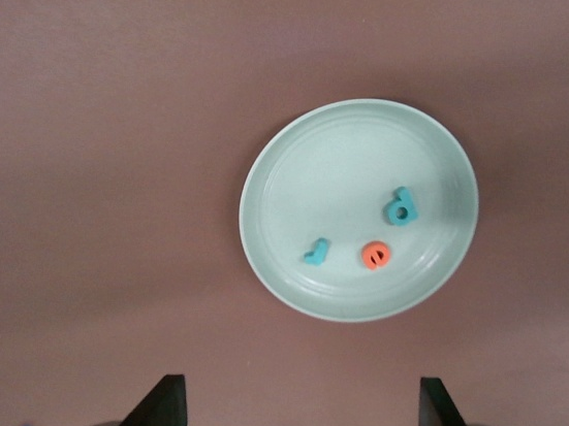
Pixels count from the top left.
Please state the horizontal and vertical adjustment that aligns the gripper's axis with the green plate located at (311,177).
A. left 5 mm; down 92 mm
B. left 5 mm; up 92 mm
B. left 5 mm; up 92 mm

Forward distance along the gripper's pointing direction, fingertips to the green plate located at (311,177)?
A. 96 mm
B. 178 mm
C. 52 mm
B. 178 mm

